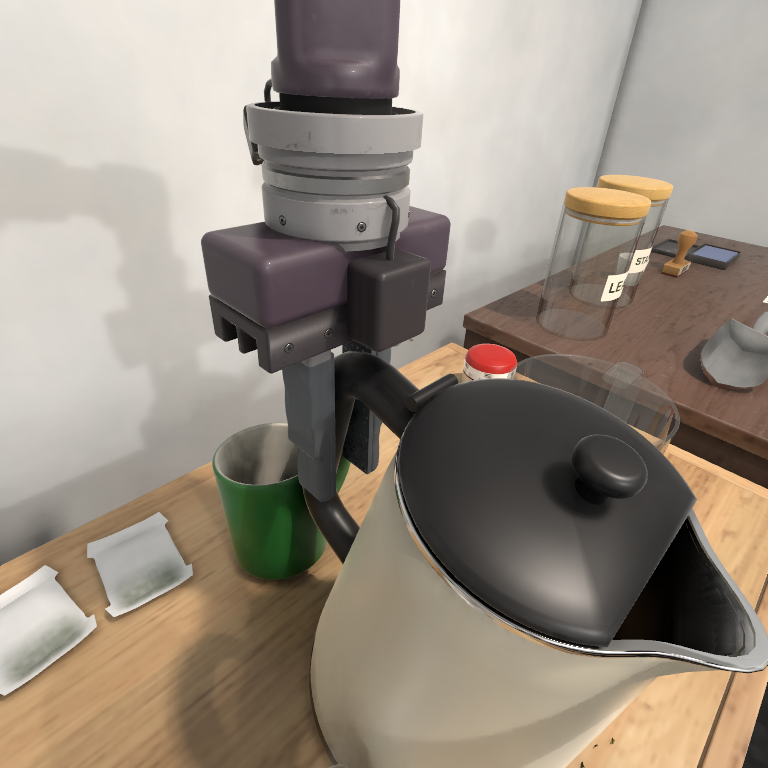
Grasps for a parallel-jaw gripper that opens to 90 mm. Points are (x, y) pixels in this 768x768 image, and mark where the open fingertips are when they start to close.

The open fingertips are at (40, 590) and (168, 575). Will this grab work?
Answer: No

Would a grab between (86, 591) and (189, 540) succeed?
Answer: Yes

